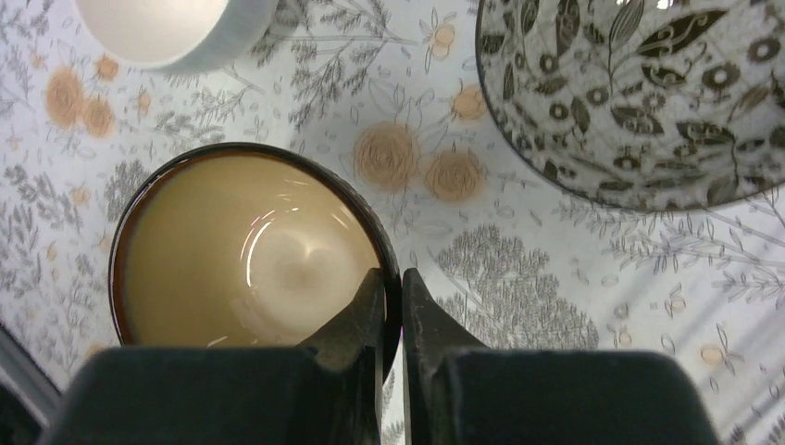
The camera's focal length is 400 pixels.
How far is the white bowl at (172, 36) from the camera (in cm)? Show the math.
Real size ≈ 8.6 cm
Edges: (93, 36), (261, 36)
Size in the image = 261 − 93 = 168 px
Distance from the camera = focal length × real size / size in the image = 400 × 8.6 / 168 = 20.5 cm
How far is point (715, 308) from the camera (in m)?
0.18
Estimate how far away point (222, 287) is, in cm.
17.6
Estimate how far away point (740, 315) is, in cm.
17.7
